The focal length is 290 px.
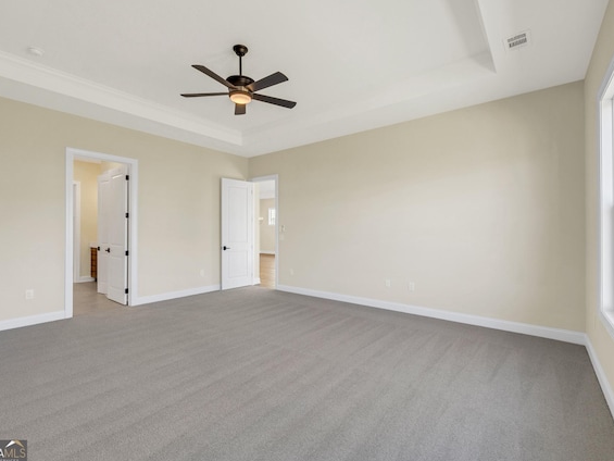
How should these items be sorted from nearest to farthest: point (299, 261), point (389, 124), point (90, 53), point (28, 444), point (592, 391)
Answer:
point (28, 444)
point (592, 391)
point (90, 53)
point (389, 124)
point (299, 261)

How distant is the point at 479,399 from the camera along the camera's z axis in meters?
2.17

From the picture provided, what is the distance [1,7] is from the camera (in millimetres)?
2483

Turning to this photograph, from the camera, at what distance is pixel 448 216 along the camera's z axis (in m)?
4.08

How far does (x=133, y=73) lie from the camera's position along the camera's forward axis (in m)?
3.54

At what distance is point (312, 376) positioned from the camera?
251 centimetres

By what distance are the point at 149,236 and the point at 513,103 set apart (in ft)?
18.8

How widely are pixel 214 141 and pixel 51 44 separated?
2725 millimetres

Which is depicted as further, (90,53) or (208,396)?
(90,53)

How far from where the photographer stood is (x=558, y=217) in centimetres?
333

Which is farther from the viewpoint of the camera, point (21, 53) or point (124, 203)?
point (124, 203)

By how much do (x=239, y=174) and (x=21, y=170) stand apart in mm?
3616

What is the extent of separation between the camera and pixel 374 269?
15.8ft

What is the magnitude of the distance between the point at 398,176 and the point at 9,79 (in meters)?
4.99

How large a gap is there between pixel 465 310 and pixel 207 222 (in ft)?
15.7

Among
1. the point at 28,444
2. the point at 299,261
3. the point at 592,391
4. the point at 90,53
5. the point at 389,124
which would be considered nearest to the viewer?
the point at 28,444

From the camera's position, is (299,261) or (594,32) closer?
(594,32)

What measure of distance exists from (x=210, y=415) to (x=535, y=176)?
412cm

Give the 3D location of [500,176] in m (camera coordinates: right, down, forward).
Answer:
(2.43, -0.67, 3.67)

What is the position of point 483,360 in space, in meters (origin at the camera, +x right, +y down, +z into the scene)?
(1.70, 1.26, 2.82)

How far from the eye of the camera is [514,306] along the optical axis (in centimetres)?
360

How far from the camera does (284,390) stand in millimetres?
2291

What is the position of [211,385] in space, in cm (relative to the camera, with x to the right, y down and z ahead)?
(-78, 126, 237)
